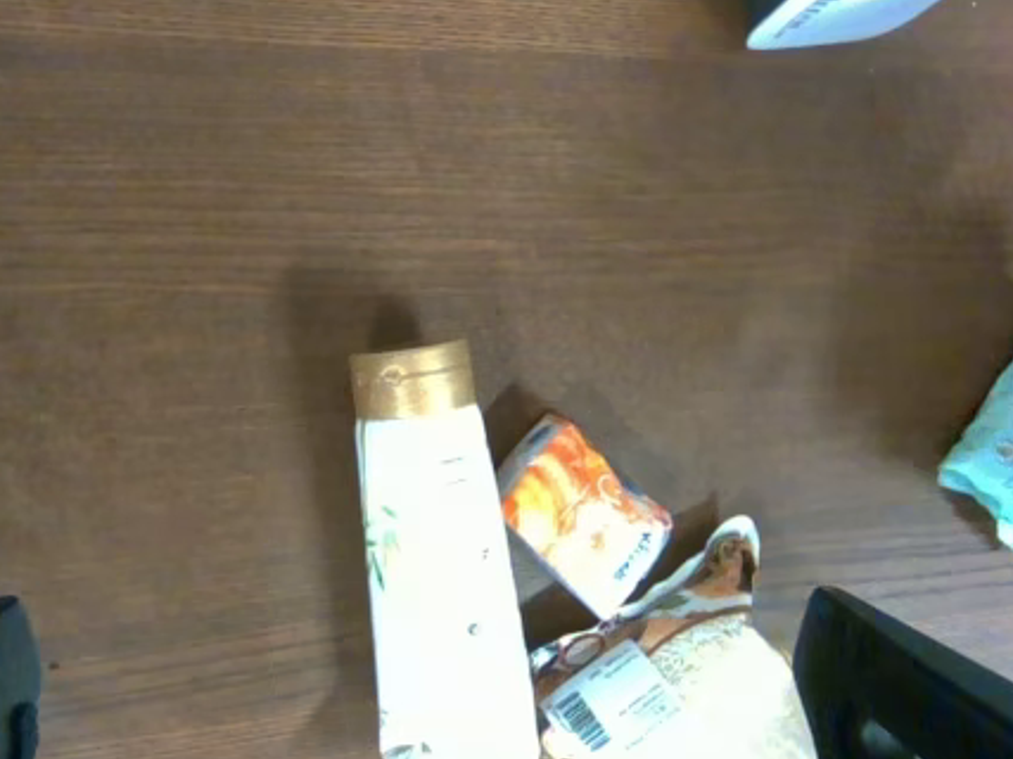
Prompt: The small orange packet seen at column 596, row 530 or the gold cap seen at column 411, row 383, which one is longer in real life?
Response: the small orange packet

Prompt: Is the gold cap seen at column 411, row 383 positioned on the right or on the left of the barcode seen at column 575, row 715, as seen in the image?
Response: left

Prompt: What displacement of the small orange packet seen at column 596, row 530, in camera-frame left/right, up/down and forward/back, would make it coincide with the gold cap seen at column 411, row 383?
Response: left by 3.0 inches, up by 2.5 inches, back by 1.5 inches

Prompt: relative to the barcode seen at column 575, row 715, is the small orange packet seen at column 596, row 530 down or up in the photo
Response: up

